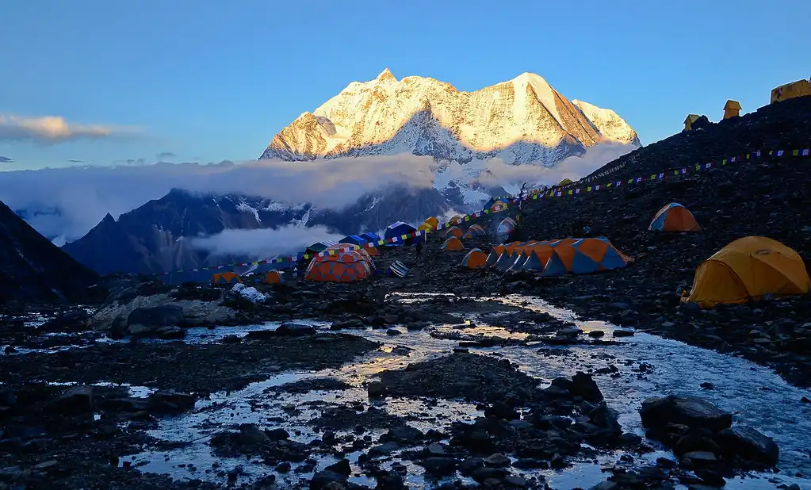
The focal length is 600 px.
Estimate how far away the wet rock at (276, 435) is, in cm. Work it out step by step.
Edges: (267, 435), (288, 433)
Real size ≈ 24.8 cm
Apparent size = √((288 - 267)² + (435 - 433)²) = 21 px
Depth = focal length · real size / apparent size = 600 · 24.8 / 21 = 708.6 cm
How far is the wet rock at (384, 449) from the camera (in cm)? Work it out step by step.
Edges: (368, 454), (398, 444)
Real size ≈ 34.5 cm
Apparent size = √((398 - 368)² + (454 - 444)²) = 32 px
Depth = focal length · real size / apparent size = 600 · 34.5 / 32 = 646.9 cm
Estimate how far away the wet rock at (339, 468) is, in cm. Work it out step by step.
Edges: (326, 467), (350, 473)
Real size ≈ 24.5 cm
Apparent size = √((350 - 326)² + (473 - 467)²) = 25 px
Depth = focal length · real size / apparent size = 600 · 24.5 / 25 = 588.0 cm
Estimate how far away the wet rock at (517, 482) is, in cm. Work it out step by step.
Edges: (504, 479), (527, 483)
Real size ≈ 22.1 cm
Apparent size = √((527 - 504)² + (483 - 479)²) = 23 px
Depth = focal length · real size / apparent size = 600 · 22.1 / 23 = 576.5 cm
